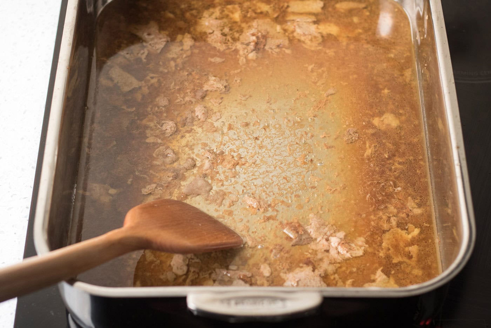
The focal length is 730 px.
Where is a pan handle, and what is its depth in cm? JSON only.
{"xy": [254, 304], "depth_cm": 42.3}
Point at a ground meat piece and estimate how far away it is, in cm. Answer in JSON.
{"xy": [303, 277], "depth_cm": 49.1}
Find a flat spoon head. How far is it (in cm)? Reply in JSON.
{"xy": [179, 228], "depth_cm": 48.3}
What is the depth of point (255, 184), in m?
0.535
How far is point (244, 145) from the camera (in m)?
0.553
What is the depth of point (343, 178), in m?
0.538
